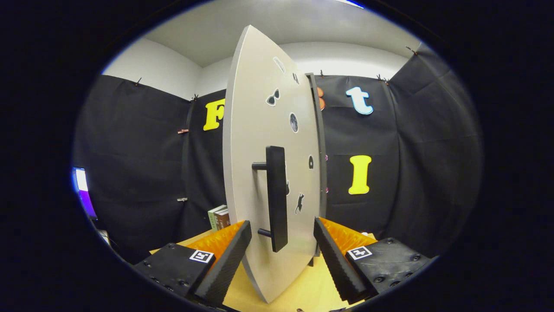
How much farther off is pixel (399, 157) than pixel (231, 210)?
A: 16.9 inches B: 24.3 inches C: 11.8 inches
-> B: 24.3 inches
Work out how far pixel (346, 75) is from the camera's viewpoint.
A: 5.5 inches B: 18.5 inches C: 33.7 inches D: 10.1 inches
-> C: 33.7 inches
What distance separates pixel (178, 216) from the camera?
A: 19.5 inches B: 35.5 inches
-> B: 35.5 inches
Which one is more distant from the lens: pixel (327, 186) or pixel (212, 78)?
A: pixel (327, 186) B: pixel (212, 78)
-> B: pixel (212, 78)
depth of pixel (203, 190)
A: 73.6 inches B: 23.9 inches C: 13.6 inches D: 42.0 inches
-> D: 42.0 inches
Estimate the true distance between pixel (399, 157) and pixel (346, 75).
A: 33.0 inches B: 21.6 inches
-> A: 33.0 inches
